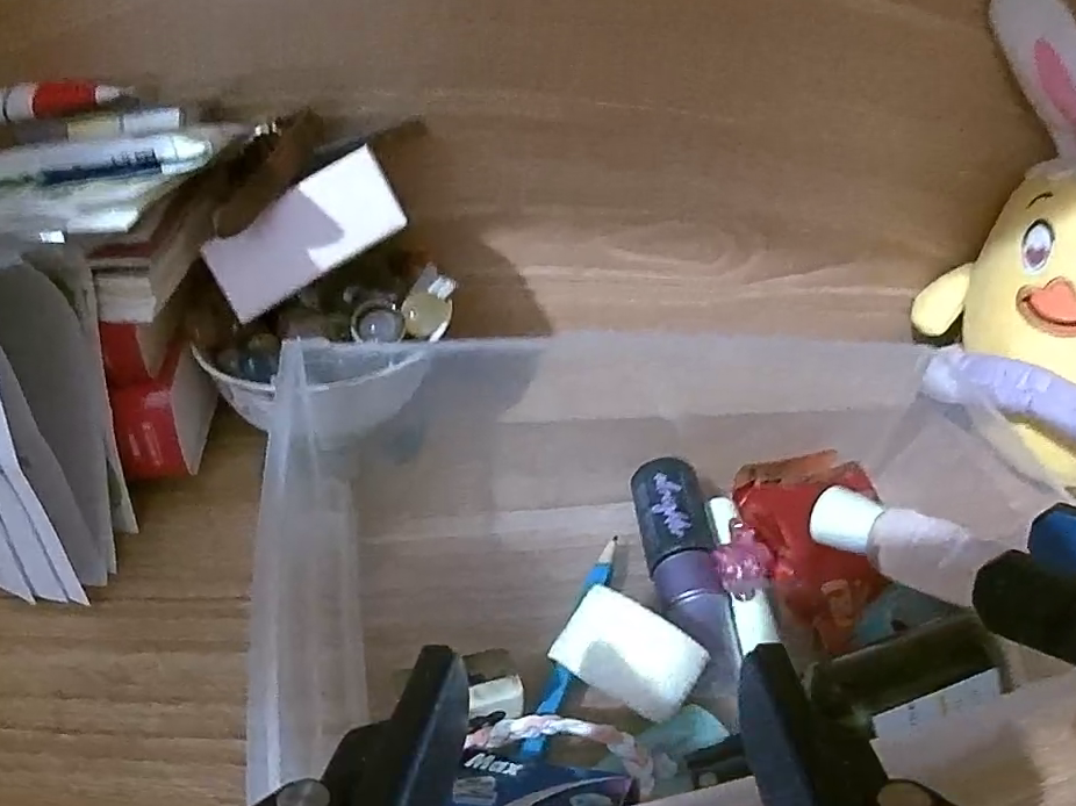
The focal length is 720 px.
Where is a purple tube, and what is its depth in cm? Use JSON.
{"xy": [683, 558], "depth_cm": 23.8}
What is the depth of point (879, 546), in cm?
22.4
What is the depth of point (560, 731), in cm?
19.0
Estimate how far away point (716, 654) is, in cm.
22.2
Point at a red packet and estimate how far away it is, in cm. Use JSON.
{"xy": [794, 520], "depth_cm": 25.7}
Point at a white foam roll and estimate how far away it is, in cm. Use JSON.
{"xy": [630, 655], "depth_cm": 18.8}
